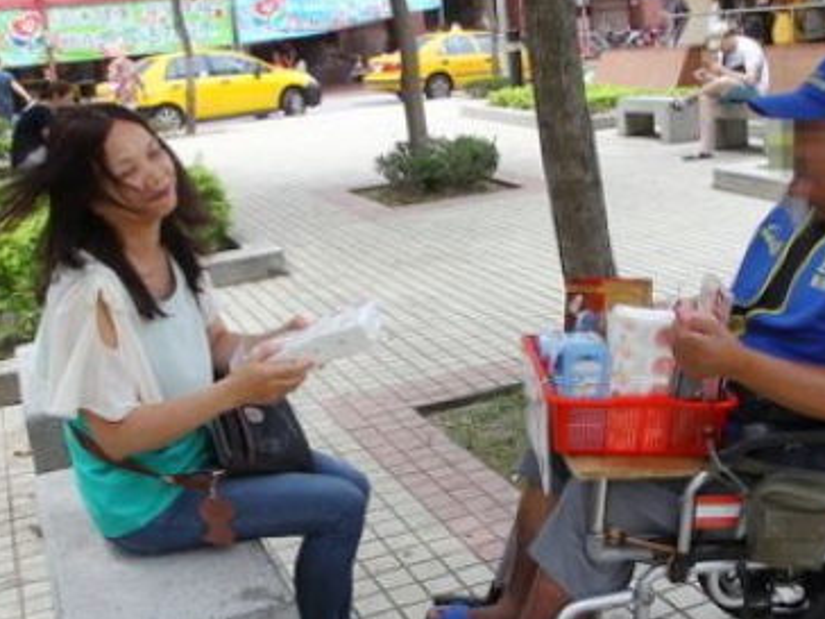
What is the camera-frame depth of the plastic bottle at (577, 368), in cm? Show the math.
Edges: (580, 330), (580, 398)
Actual span across the view ≈ 15.2 cm
Span in the image = 398 - 330 = 68 px
Focal length ≈ 1130 px
Depth = focal length * actual span / span in the image = 1130 * 15.2 / 68 = 252.6 cm
